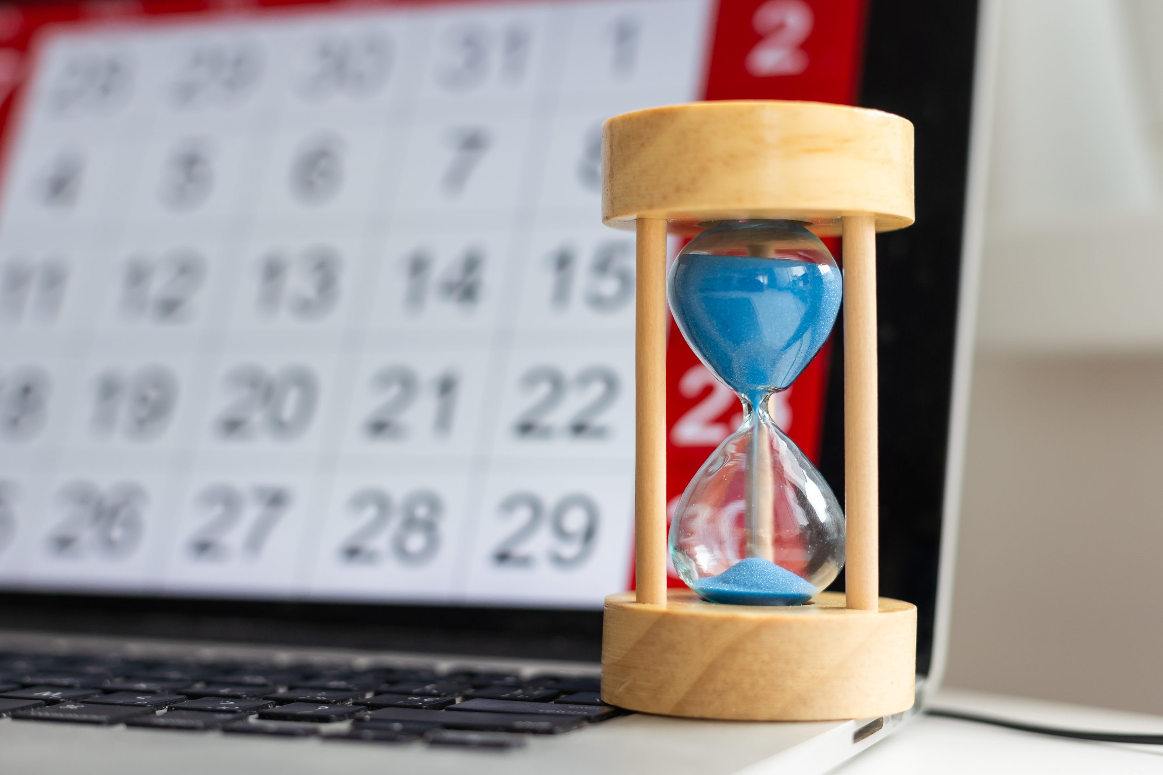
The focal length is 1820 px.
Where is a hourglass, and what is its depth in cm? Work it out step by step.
Position in the image: (760, 352)
Edges: (755, 101), (764, 719)
Span in the image = √((764 - 755)² + (719 - 101)²) = 618 px
Actual span ≈ 9.1 cm
Distance from the camera = focal length · actual span / span in the image = 1820 · 9.1 / 618 = 26.8 cm
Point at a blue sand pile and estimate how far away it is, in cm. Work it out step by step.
Position in the image: (754, 316)
Edges: (670, 301), (830, 329)
Span in the image = √((830 - 670)² + (329 - 301)²) = 162 px
Actual span ≈ 2.4 cm
Distance from the camera = focal length · actual span / span in the image = 1820 · 2.4 / 162 = 27.0 cm
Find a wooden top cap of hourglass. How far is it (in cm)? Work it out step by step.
Position in the image: (757, 164)
Edges: (601, 164), (911, 164)
Span in the image = 911 - 601 = 310 px
Actual span ≈ 4.5 cm
Distance from the camera = focal length · actual span / span in the image = 1820 · 4.5 / 310 = 26.4 cm
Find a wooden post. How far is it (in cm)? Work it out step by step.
Position in the image: (861, 414)
Edges: (861, 215), (864, 609)
Span in the image = √((864 - 861)² + (609 - 215)²) = 394 px
Actual span ≈ 5.8 cm
Distance from the camera = focal length · actual span / span in the image = 1820 · 5.8 / 394 = 26.8 cm
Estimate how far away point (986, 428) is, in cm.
38.8
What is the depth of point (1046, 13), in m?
0.400
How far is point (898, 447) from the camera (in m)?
0.335
